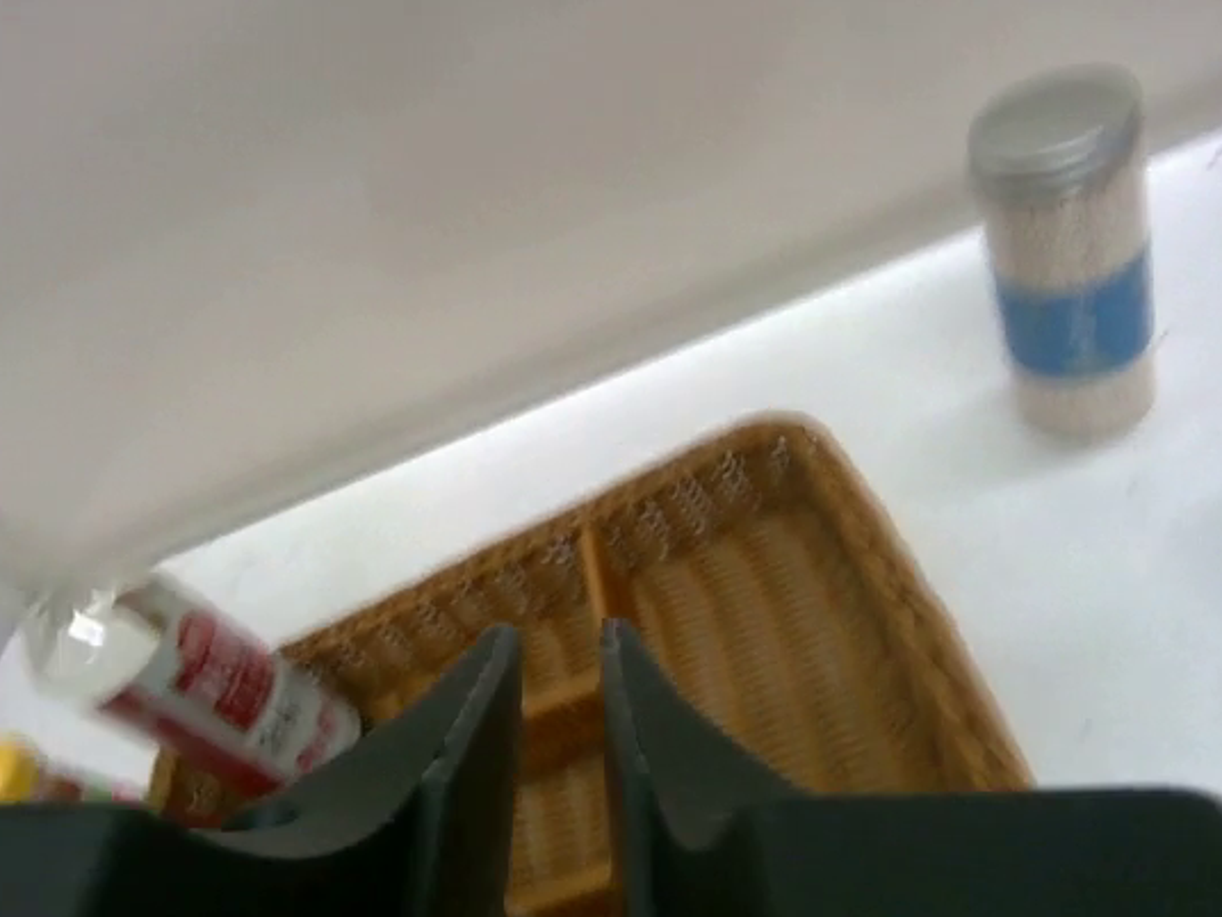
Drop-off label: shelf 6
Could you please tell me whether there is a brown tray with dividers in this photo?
Yes, there is.

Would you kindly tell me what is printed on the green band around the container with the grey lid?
The band around that container is actually blue rather than green, and any print on it is too blurry to read.

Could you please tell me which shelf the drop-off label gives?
The label gives shelf 6.

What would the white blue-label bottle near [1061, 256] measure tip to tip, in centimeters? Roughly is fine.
roughly 16 cm

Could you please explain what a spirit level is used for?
A spirit level is used to check whether a surface is perfectly horizontal or vertical.

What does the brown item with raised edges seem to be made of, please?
It seems to be made of woven wicker or a plastic moulded to look like it.

